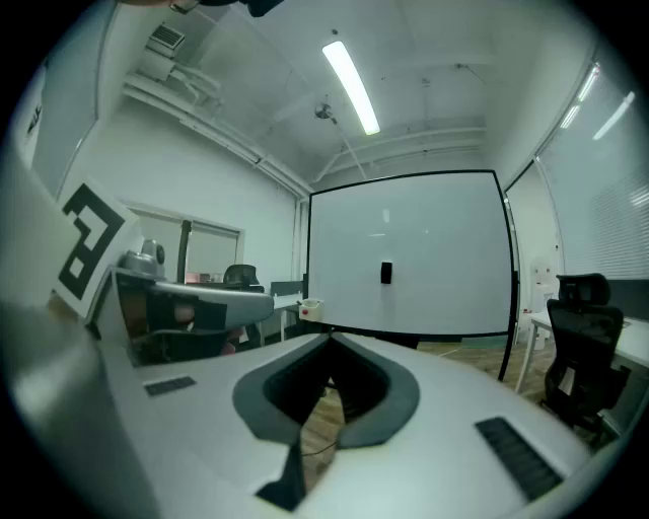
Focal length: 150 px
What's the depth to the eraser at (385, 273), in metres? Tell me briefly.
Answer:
About 0.74 metres from the camera.
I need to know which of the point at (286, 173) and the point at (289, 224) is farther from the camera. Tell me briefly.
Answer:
Probably the point at (289, 224).
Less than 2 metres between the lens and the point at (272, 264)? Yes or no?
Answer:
no
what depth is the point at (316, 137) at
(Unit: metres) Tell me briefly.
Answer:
It's 2.25 metres away.
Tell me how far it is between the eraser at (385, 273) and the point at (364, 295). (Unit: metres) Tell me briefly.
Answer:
Roughly 0.17 metres in a straight line.
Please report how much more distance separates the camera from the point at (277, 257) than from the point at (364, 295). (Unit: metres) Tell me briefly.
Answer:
I'd say 1.91 metres.
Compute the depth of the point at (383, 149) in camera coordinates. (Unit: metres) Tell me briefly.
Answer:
Depth: 2.29 metres.
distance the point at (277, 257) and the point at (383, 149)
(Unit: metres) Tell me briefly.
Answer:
It comes to 2.75 metres.
